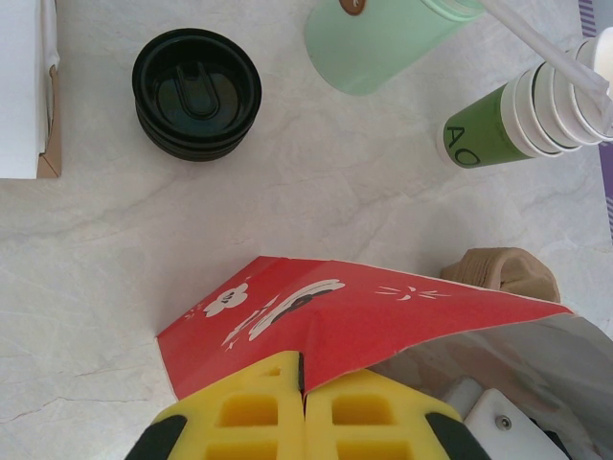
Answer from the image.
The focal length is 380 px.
Of the white box located at (24, 86) and the surface at (107, 437), is the latter farther from the camera?
Answer:
Yes
Of the surface at (405, 213) and the surface at (468, 21), is the latter farther from the camera?
Answer:
No
Of the surface at (461, 242) and the surface at (195, 171), is the latter farther from the camera?
Answer:
No
does the surface at (132, 351) exceed 50 cm in distance from the camera
Answer:
No
Depth of the surface at (79, 279) from the viewer? (in cm)
Answer:
Somewhere near 27.6 cm.
Estimate the distance that separates the surface at (405, 213) and the white box located at (24, 86). (in cm)
Answer:
Approximately 34.3 cm.
